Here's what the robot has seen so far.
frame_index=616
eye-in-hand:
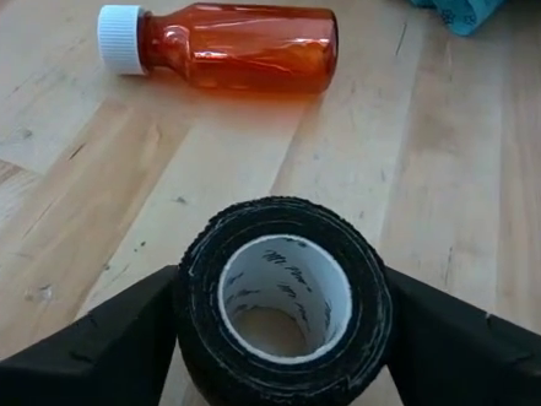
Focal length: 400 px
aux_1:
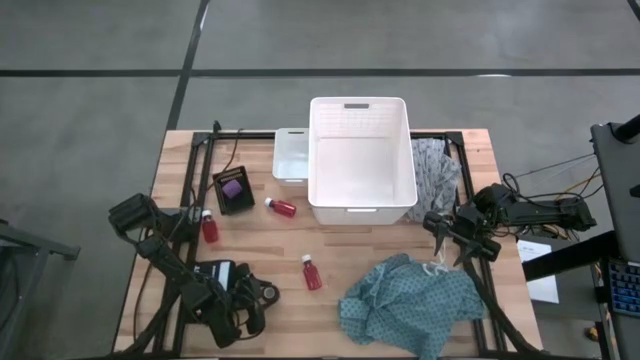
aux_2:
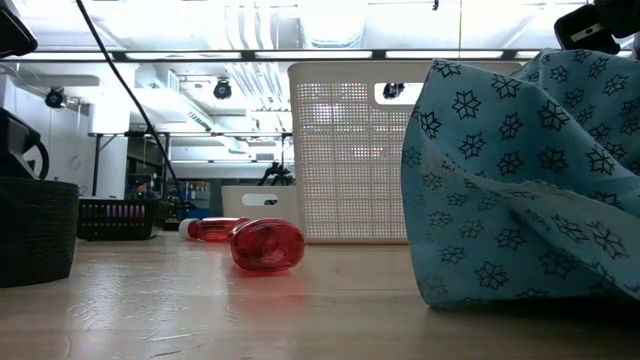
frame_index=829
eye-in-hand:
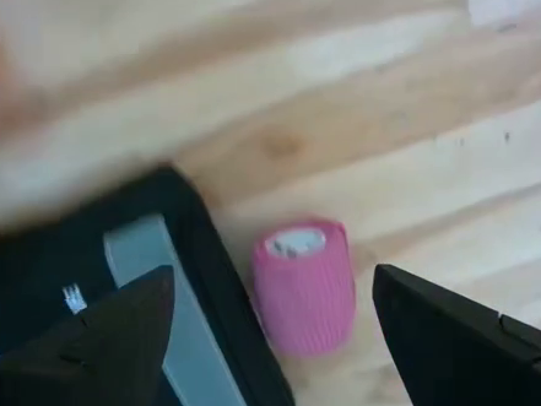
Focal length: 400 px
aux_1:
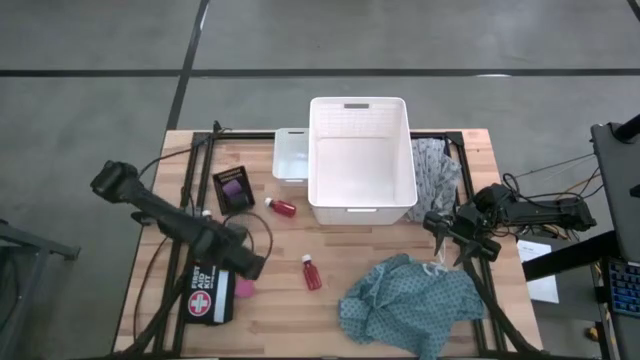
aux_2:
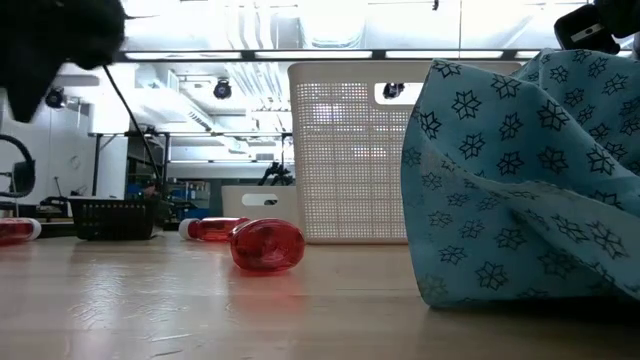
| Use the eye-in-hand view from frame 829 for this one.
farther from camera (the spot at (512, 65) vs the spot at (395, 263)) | spot at (395, 263) |
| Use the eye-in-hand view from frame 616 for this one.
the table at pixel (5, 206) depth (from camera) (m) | 0.145 |
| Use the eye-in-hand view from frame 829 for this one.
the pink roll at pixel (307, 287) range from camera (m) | 0.180 |
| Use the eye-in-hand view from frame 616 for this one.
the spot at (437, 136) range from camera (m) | 0.191 |
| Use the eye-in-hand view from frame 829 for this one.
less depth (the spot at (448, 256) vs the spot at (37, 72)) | spot at (37, 72) |
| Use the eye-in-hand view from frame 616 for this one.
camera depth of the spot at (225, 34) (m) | 0.174 |
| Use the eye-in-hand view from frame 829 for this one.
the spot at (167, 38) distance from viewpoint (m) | 0.180 |
